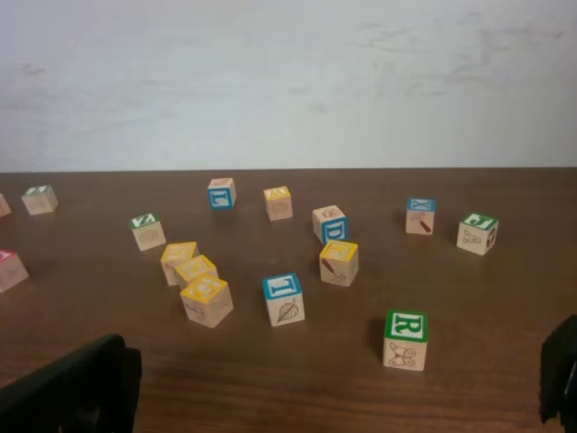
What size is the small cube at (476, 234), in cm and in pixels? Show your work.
Real size ≈ 4.0 cm
Edge pixels: (471, 252), (482, 215)
Size in pixels = sqrt((482 - 471)^2 + (252 - 215)^2) = 39 px
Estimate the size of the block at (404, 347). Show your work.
Real size ≈ 4.1 cm
Edge pixels: (403, 368), (408, 311)
Size in pixels = sqrt((408 - 403)^2 + (368 - 311)^2) = 57 px
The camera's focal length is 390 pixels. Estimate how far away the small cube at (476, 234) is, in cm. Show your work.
Distance = focal length * real size / size in pixels = 390 * 4.0 / 39 = 40.0 cm
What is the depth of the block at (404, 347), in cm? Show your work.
Distance = focal length * real size / size in pixels = 390 * 4.1 / 57 = 28.1 cm
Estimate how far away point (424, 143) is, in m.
0.59
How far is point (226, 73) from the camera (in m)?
0.58
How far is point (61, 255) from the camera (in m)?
0.46
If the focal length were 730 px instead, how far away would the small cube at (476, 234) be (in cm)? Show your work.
Distance = focal length * real size / size in pixels = 730 * 4.0 / 39 = 74.9 cm
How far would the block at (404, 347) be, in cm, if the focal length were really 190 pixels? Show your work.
Distance = focal length * real size / size in pixels = 190 * 4.1 / 57 = 13.7 cm
